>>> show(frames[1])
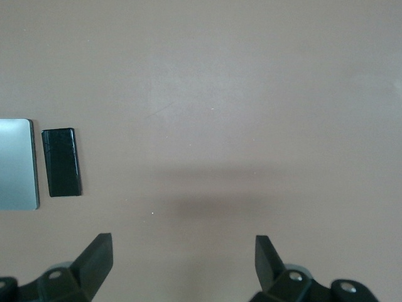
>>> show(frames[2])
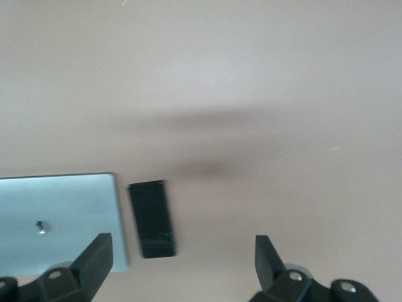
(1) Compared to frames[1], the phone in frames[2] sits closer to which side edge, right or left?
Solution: right
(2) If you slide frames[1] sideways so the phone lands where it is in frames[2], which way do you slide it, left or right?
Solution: right
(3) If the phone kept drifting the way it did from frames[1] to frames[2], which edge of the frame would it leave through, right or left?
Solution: right
